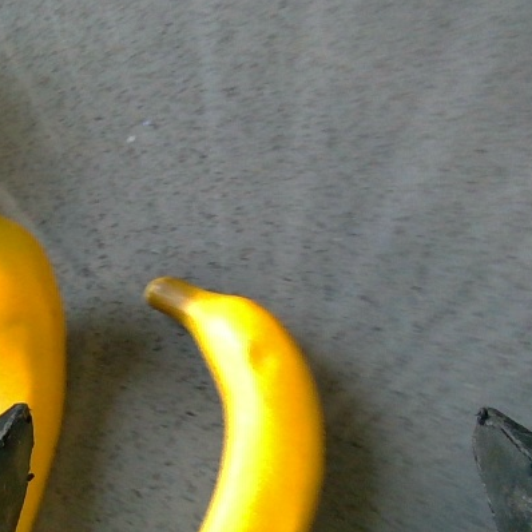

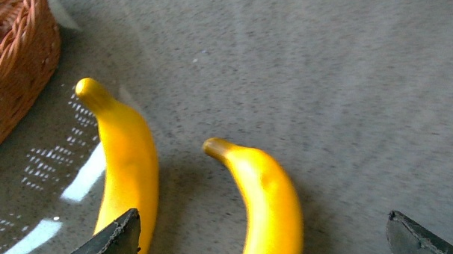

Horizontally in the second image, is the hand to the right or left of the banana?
right
